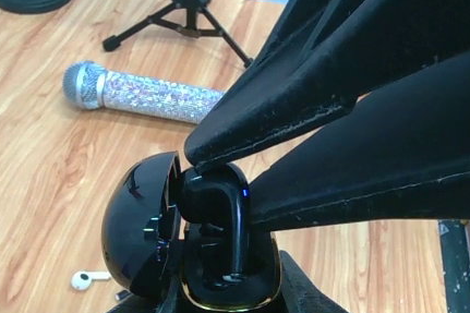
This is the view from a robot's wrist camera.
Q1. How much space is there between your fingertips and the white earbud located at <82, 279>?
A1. 27.4 centimeters.

